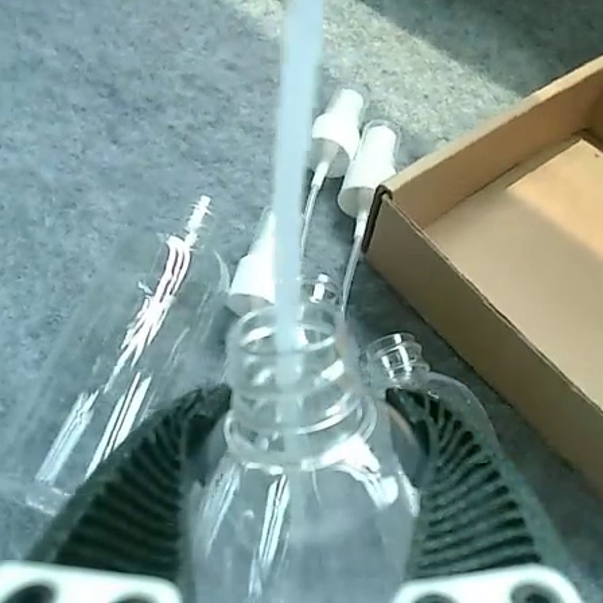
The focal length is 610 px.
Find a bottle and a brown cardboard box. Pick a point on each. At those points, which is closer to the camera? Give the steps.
Bottle: pixel (142, 321), depth ≈ 22.0 cm
Brown cardboard box: pixel (572, 240), depth ≈ 26.7 cm
Comparison: 22.0 < 26.7
Closer: bottle
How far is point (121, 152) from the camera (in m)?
0.261
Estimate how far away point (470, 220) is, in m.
0.266
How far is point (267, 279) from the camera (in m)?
0.216
